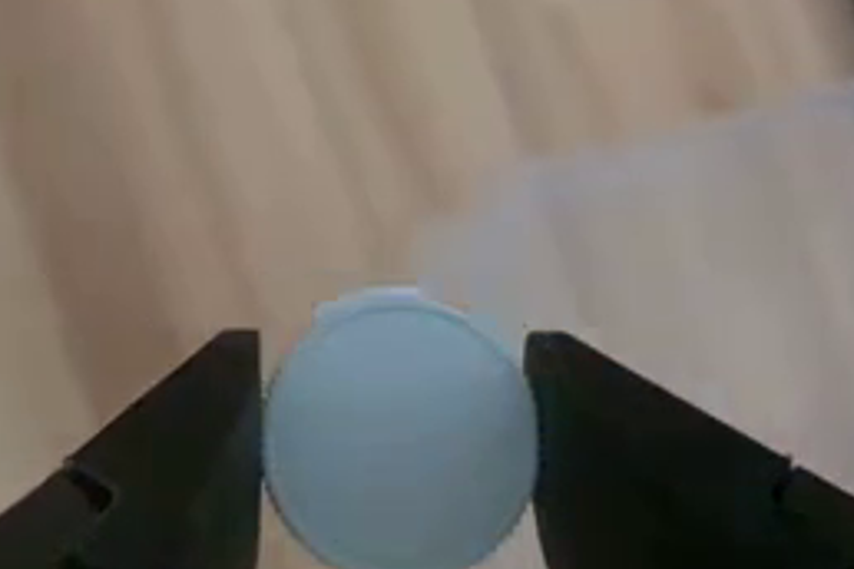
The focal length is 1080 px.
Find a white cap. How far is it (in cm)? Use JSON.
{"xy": [402, 418], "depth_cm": 10.0}
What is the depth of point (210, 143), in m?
0.30
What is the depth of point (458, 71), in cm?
32.1
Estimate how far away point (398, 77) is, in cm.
31.6
